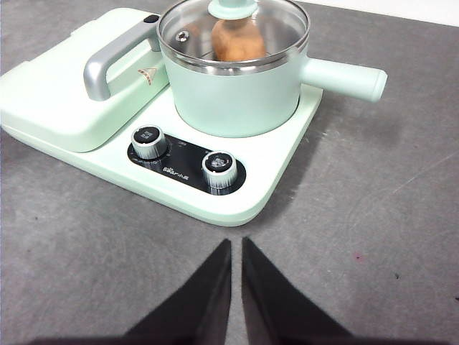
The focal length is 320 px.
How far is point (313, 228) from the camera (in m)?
0.34
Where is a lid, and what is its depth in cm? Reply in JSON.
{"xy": [185, 26], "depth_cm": 36.8}
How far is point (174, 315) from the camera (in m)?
0.07
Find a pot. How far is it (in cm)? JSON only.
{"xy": [238, 98], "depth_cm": 31.7}
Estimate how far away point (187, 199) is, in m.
0.31
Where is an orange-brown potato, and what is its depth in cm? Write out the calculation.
Pixel: (238, 41)
Edge pixels: (212, 41), (262, 38)
Apparent size = √((262 - 212)² + (41 - 38)²) = 50 px
Physical size ≈ 5.5 cm
Depth = focal length · physical size / apparent size = 320 · 5.5 / 50 = 35.2 cm
